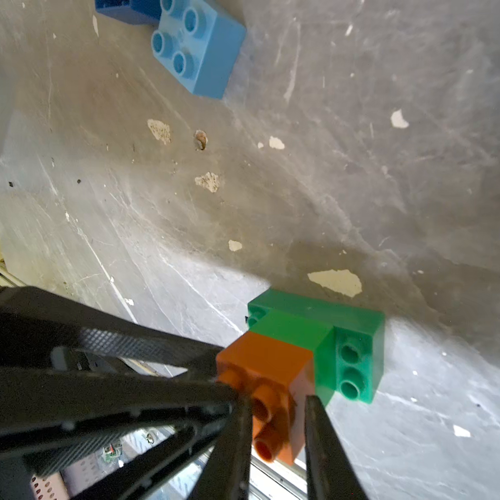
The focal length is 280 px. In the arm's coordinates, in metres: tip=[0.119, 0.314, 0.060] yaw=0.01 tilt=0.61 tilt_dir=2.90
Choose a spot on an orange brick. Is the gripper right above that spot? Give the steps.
Orange brick: pixel (266, 359)
Going straight down, the gripper lands at: (274, 411)
Offset right in the image ≈ -0.007 m
Offset up in the image ≈ 0.014 m
Image right, in the arm's axes = (cos(yaw), sin(yaw)) = (cos(0.01), sin(0.01)) = (1.000, 0.010)
Image up, in the arm's axes = (-sin(yaw), cos(yaw)) = (-0.010, 1.000)
Move = offset right * image right + offset up * image up = -0.007 * (1.000, 0.010) + 0.014 * (-0.010, 1.000) = (-0.007, 0.014) m
Target = tip + move = (0.119, 0.314) + (-0.007, 0.014) = (0.112, 0.328) m
Distance to move = sqrt((-0.007)^2 + 0.014^2) = 0.016 m
Lined up (within 0.02 m)? 0.016 < 0.02, so yes
